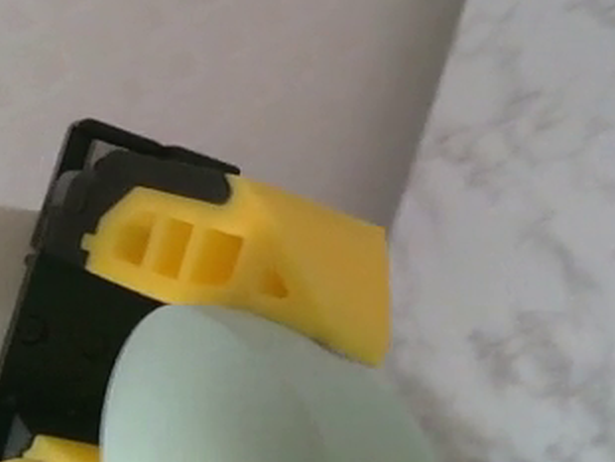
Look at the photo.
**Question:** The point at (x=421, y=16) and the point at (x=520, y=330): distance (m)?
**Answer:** about 0.352 m

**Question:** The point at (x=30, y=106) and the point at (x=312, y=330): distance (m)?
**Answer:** about 0.597 m

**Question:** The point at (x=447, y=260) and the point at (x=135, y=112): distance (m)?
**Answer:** about 0.302 m

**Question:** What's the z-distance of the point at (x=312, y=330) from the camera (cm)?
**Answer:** about 12.1 cm

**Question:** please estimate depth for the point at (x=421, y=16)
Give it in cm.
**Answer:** about 77.8 cm

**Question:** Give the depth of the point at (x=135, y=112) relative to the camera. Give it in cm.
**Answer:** about 69.3 cm

